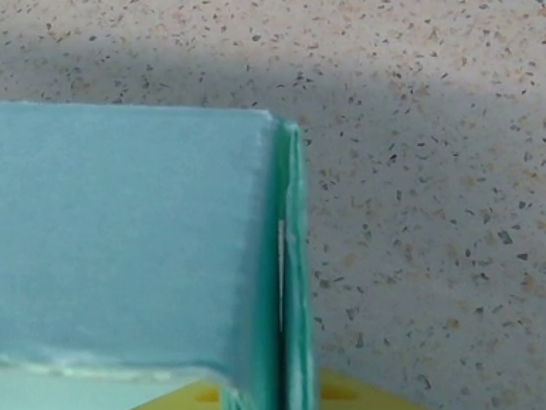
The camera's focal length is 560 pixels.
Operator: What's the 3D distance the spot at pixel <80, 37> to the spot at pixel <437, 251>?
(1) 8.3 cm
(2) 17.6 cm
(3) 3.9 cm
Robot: (2) 17.6 cm
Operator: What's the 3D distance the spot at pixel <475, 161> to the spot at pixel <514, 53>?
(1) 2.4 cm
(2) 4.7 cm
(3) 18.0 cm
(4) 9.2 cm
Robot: (2) 4.7 cm
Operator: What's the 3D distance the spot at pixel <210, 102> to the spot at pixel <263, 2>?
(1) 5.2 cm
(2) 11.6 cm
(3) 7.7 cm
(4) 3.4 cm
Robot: (1) 5.2 cm
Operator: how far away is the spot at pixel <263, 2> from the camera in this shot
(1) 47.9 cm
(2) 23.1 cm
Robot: (2) 23.1 cm
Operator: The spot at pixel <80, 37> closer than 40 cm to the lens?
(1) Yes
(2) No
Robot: (1) Yes
